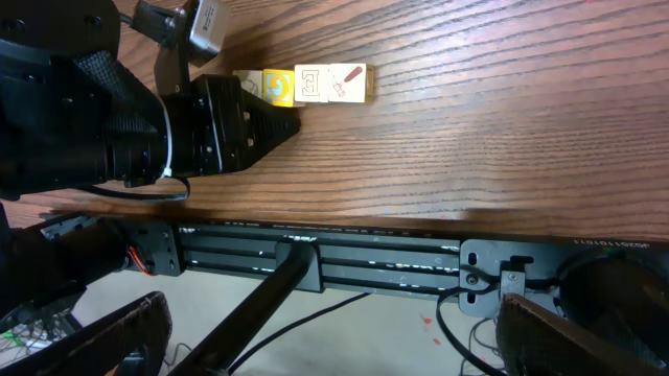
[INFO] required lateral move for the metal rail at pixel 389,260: Right
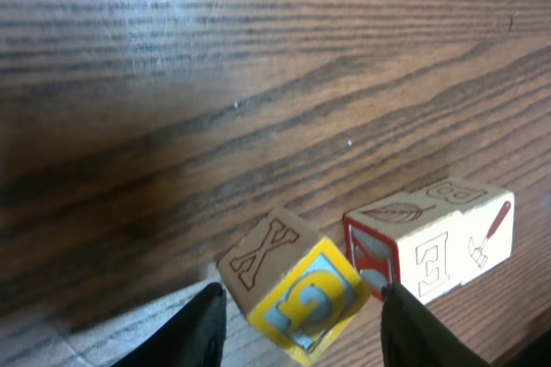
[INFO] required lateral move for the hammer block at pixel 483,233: Right
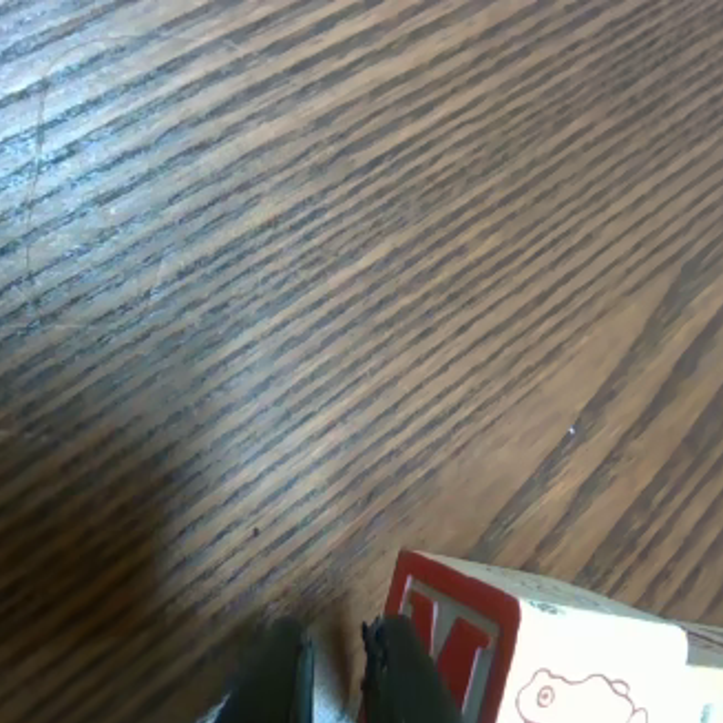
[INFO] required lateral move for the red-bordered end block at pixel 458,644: Right
